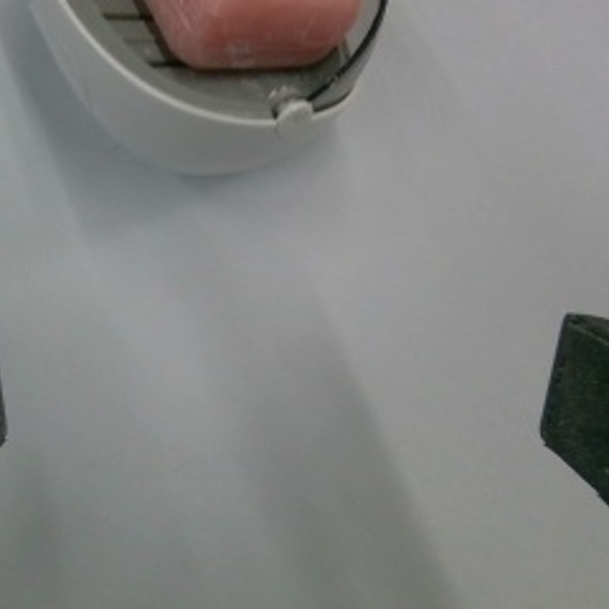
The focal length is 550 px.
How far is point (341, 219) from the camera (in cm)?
17.4
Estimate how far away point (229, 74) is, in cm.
14.2
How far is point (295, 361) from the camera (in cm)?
16.1
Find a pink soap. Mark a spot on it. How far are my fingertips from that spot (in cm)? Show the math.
Where the fingertips would meet: pixel (271, 336), depth ~ 11.2 cm
Pink soap: pixel (227, 34), depth ~ 13.2 cm
Ahead = object depth - fingertip depth = 13.2 - 11.2 = 2.0 cm
Right of the fingertips ~ -0.9 cm
Down from the fingertips ~ -7.1 cm
Straight-line distance = sqrt(ahead**2 + right**2 + down**2) = sqrt(2.0**2 + (-0.9)**2 + (-7.1)**2) = 7.4 cm
